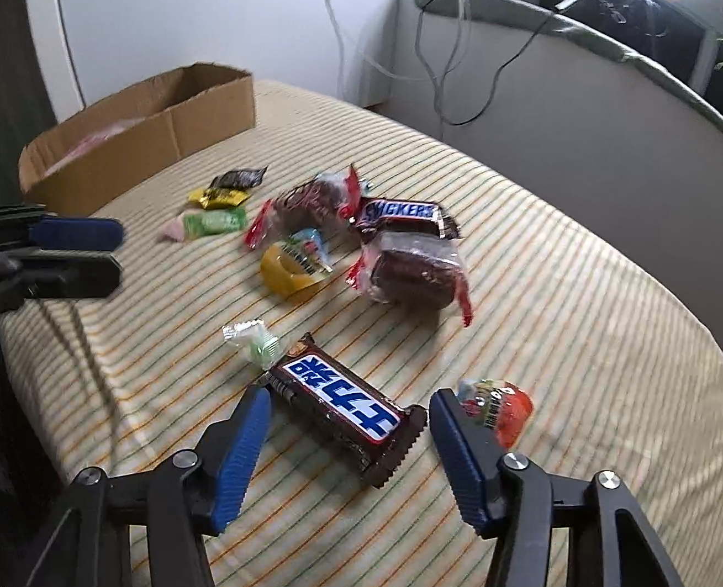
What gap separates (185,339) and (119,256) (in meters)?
0.104

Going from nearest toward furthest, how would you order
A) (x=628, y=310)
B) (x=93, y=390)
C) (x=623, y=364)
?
(x=93, y=390), (x=623, y=364), (x=628, y=310)

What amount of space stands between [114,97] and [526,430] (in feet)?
1.756

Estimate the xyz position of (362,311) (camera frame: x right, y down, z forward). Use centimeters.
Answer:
(0.1, 1.0, 19.6)

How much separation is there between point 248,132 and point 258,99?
11.0cm

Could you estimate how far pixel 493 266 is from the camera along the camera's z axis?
0.743ft

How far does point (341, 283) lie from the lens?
0.208 metres

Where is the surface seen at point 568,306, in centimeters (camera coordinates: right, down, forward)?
(14.6, 0.8, 20.8)

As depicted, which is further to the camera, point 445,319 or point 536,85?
point 536,85

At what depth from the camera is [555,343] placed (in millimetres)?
189

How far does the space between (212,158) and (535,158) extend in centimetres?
56.1

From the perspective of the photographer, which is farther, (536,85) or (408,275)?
(536,85)

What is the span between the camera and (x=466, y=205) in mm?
266

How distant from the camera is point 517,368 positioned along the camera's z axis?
7.03 inches

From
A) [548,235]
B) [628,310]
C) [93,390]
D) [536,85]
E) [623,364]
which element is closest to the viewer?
[93,390]

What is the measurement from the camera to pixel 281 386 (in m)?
0.144

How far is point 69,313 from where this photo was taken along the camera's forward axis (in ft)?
0.562

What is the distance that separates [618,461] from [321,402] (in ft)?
0.581

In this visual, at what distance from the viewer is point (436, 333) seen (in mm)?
191

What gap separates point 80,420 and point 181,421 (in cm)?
6.9

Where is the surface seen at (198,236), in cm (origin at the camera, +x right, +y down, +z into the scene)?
(-11.6, -4.2, 22.1)

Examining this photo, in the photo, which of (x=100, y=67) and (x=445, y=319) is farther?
(x=100, y=67)

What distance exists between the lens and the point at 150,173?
0.269 m
